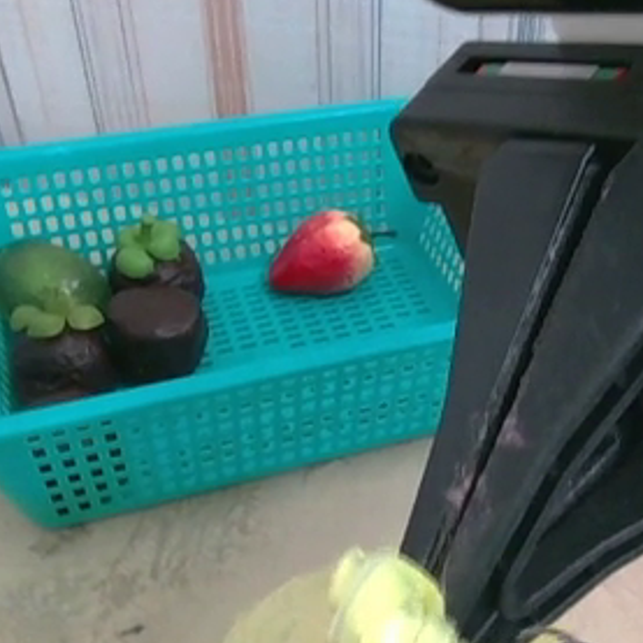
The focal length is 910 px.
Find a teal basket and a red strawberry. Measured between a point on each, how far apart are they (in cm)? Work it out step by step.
Teal basket: at (307, 381), depth ≈ 43.8 cm
Red strawberry: at (323, 261), depth ≈ 60.5 cm
Difference in the image plane ≈ 8.1 cm
Depth difference = 60.5 - 43.8 = 16.7 cm
Total distance = √(difference in the image plane² + depth difference²) = √(8.1² + 16.7²) = 18.6 cm
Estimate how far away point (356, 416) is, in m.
0.481
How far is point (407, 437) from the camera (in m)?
0.524
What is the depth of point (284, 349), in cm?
58.4
